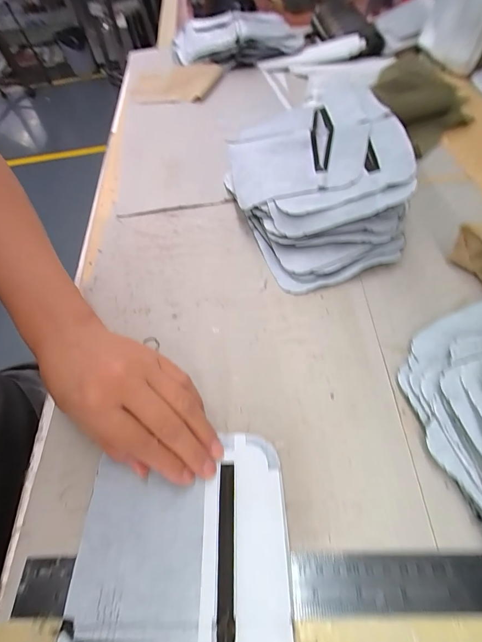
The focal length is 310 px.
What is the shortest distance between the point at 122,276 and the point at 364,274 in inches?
9.50

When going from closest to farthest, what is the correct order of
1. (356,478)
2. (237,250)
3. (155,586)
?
(155,586) → (356,478) → (237,250)

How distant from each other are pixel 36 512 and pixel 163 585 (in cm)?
10.0

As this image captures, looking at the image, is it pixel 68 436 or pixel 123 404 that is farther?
pixel 68 436

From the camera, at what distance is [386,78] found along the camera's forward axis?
1.351 feet

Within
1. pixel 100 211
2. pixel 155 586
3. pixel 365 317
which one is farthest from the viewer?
pixel 100 211

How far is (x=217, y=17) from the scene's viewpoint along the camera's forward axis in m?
0.584

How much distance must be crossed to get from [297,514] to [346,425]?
70mm

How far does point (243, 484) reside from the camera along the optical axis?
211mm

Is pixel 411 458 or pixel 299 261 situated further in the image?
pixel 299 261

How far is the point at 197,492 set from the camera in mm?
212

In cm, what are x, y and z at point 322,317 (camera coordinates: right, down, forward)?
(7.4, -0.4, 27.8)

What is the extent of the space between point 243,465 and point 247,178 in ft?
0.886

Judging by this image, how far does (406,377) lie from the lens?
0.238 meters

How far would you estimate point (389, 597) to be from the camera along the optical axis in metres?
0.179

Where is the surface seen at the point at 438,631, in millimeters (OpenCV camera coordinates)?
(109, 171, 170)

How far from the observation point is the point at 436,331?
25.1 centimetres

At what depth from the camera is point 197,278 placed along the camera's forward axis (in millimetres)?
315

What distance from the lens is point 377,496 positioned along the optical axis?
0.206m

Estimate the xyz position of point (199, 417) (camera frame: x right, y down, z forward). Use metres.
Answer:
(-0.029, 0.066, 0.212)

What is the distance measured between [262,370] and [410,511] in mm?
136

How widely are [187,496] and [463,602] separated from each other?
171 millimetres

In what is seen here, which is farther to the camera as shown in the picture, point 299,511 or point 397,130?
point 397,130
